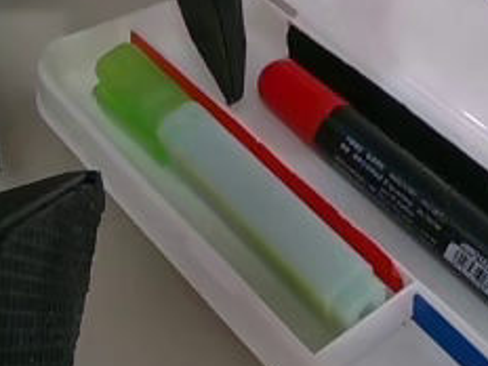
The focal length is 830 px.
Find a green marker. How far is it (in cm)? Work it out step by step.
Location: (179, 135)
Edge pixels: (214, 209), (259, 162)
Apparent size = sqrt((259 - 214)^2 + (209 - 162)^2) = 65 px
True size ≈ 1.8 cm
Distance from the camera = focal length * true size / apparent size = 830 * 1.8 / 65 = 23.0 cm
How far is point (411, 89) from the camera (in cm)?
25.6
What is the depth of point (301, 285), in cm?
21.5
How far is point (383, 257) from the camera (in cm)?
21.6
